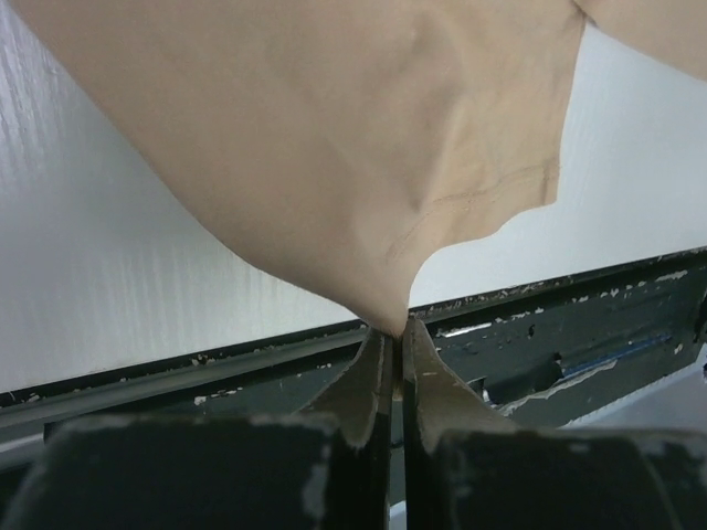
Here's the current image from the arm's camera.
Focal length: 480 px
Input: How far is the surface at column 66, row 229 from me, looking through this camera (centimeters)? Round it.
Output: 15 cm.
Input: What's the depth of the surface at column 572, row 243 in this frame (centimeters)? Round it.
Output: 26 cm.
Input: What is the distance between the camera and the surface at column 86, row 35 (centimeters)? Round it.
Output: 13 cm.
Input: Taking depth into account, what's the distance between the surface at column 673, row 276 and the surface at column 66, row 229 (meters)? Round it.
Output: 0.38 m.
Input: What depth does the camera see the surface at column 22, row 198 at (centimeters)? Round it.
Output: 14 cm.
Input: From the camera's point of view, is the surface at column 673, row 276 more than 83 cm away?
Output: No.
